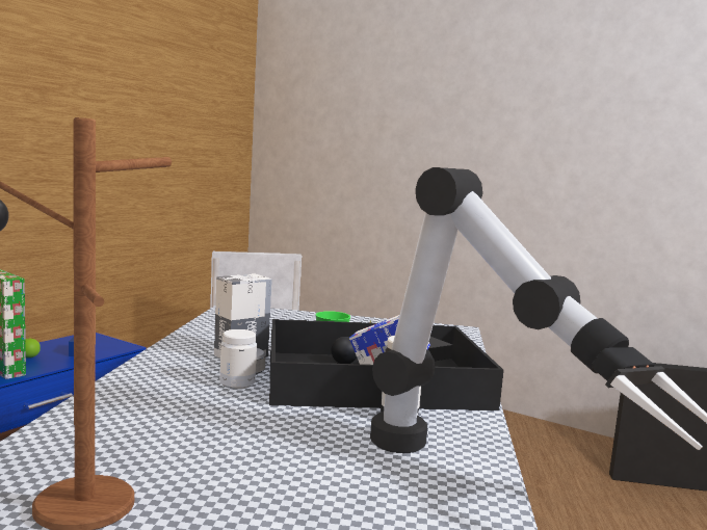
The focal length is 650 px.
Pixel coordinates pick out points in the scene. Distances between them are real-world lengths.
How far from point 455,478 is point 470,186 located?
1.291ft

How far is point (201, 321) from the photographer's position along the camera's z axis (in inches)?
63.33

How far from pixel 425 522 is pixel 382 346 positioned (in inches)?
17.50

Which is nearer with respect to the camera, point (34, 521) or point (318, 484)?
point (34, 521)

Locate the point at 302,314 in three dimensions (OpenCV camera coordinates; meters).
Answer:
(-0.139, 0.133, 1.757)

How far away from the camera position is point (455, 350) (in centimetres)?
139.9

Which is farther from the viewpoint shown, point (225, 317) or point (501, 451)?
point (225, 317)

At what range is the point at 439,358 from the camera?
1.25 meters

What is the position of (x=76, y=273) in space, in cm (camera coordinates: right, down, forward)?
(-29.6, 1.0, 69.2)

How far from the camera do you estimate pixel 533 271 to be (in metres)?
0.85

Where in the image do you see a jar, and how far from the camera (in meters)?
[238,359], 1.145 meters

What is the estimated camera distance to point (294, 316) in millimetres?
1728

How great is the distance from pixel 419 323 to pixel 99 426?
0.50 meters

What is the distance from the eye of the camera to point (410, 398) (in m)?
0.95

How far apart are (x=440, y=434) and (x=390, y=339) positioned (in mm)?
168

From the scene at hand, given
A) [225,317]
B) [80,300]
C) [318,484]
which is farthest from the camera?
[225,317]

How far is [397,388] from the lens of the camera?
0.93 m

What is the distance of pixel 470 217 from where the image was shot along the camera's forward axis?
0.87m

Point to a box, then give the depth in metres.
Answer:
(243, 308), 1.300 metres

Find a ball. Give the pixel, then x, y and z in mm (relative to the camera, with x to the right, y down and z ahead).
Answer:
[343,350], at (-20, 172, 1308)
